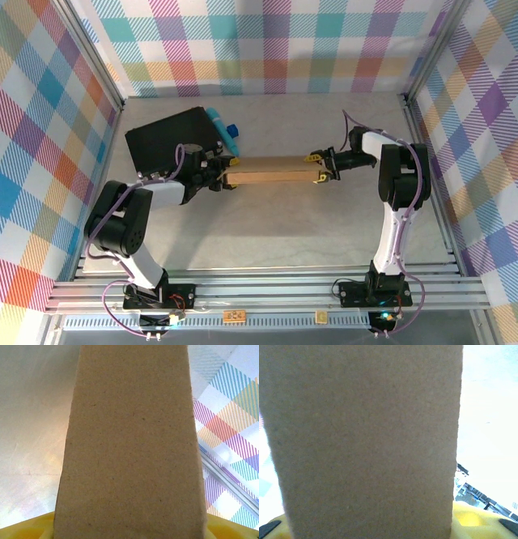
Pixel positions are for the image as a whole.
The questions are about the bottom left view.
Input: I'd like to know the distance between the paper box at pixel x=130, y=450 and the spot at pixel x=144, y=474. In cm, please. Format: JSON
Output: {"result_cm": 0.9}
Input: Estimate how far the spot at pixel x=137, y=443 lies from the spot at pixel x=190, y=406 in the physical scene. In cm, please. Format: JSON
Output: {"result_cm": 2.5}
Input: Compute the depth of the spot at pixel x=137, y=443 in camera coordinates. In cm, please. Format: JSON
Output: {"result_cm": 6.5}
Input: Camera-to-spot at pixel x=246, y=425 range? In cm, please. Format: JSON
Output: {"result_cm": 54.5}
